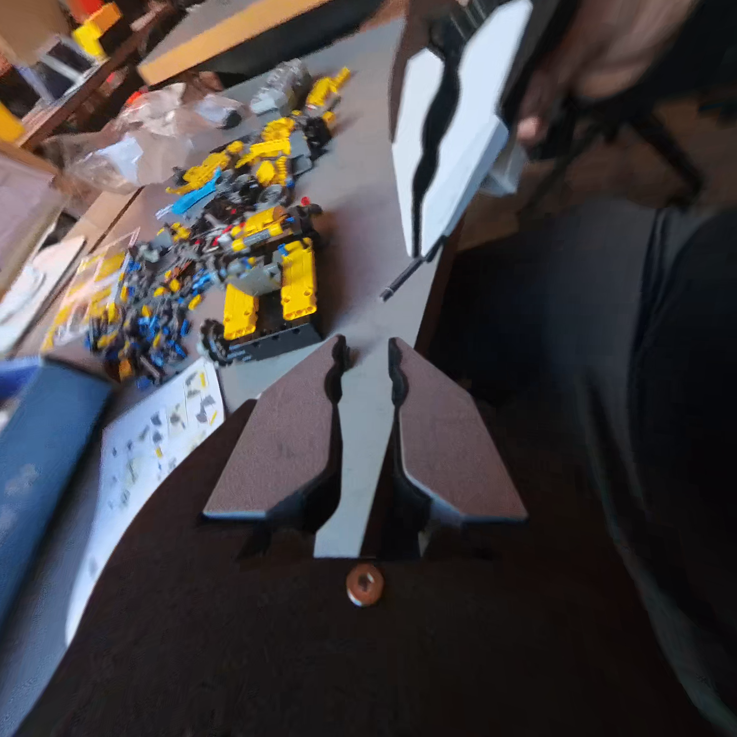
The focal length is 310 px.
**Question:** I'd like the distance from the camera to the grey table at [359, 191]. Measure in m. Round it. Digits only.
**Answer:** 0.30

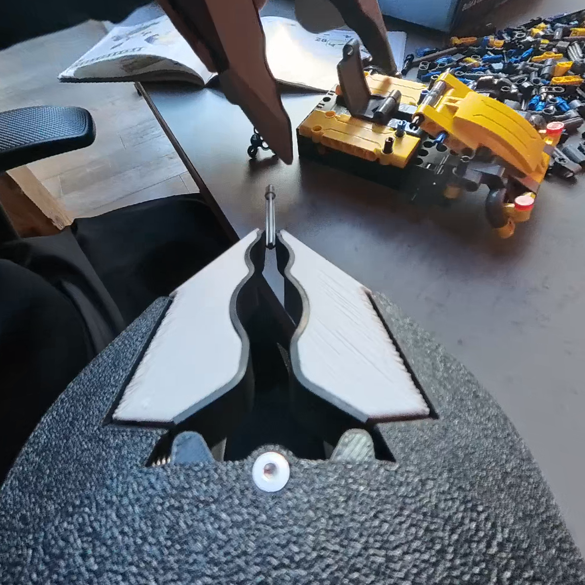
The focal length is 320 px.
**Question:** I'd like the distance from the camera to the spot at [86, 44]. Measure in m. Round it. Digits only.
**Answer:** 2.06

